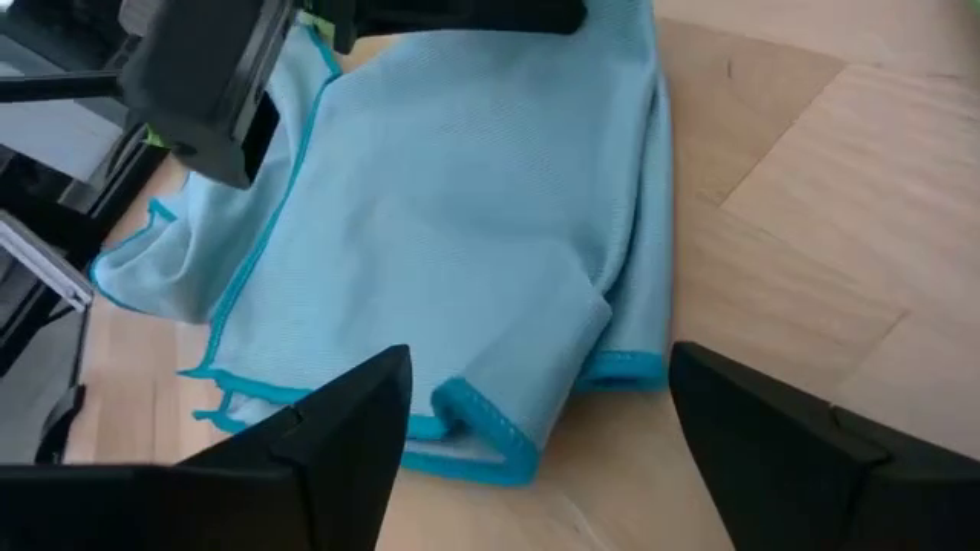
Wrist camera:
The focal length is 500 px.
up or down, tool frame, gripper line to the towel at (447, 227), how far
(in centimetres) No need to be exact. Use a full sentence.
Viewed through the wrist-mounted camera, the towel is displaced vertically from the gripper's boresight by 1 centimeter up.
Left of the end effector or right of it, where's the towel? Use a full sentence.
With respect to the fingers, the towel is located on the left.
